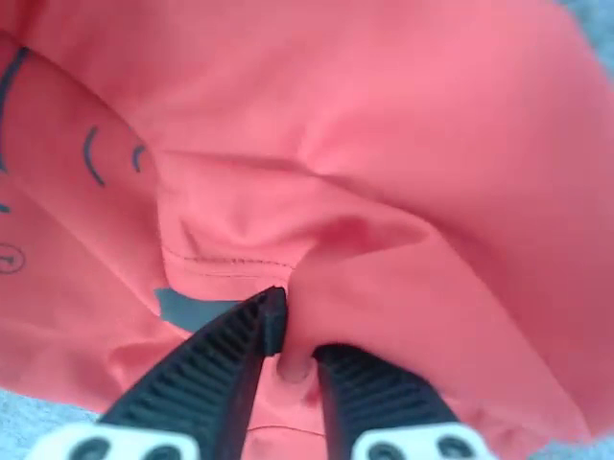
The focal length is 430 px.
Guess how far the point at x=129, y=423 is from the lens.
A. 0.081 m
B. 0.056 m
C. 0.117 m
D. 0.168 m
A
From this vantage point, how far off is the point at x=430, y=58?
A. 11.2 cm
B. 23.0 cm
A
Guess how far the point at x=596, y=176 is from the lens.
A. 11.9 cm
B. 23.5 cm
A
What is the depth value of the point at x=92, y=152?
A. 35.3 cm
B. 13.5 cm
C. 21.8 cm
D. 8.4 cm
B
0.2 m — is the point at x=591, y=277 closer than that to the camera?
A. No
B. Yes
B
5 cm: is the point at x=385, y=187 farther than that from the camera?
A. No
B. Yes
B
